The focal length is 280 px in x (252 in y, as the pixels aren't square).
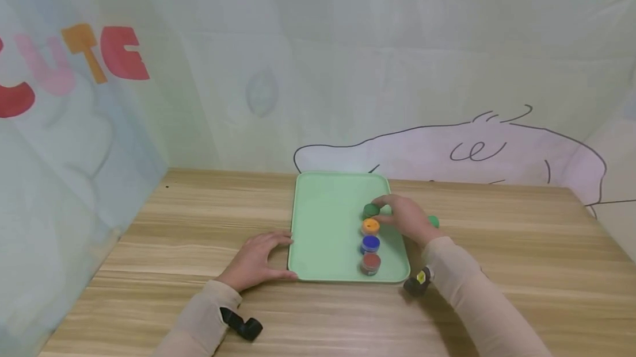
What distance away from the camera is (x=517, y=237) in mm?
573

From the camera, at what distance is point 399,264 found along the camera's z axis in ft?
1.692

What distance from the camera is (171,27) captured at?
47.9cm

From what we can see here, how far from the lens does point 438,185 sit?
0.694m

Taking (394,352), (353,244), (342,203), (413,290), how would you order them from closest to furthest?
(394,352) < (413,290) < (353,244) < (342,203)

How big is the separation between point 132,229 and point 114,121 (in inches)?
9.08

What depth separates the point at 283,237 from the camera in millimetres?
511

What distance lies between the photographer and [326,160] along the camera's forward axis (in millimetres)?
678

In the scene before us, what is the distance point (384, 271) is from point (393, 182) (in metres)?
0.284

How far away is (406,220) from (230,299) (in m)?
0.325

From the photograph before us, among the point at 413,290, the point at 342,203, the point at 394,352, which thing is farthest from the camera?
the point at 342,203

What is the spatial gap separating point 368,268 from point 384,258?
0.044m

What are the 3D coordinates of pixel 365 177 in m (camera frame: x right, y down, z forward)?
(0.116, -0.002, 0.693)

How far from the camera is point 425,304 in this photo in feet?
1.520

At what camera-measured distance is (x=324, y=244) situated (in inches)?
20.96

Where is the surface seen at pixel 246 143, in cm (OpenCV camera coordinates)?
(-16.2, -8.8, 63.9)

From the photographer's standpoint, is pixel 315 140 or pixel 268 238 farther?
pixel 315 140

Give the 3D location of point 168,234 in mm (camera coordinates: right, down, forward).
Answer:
(-295, 123, 546)

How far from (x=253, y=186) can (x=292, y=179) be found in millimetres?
95

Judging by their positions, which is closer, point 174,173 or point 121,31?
point 121,31

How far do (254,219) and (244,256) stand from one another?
141 millimetres

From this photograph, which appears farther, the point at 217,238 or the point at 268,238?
the point at 217,238

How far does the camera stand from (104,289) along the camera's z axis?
45.8 cm
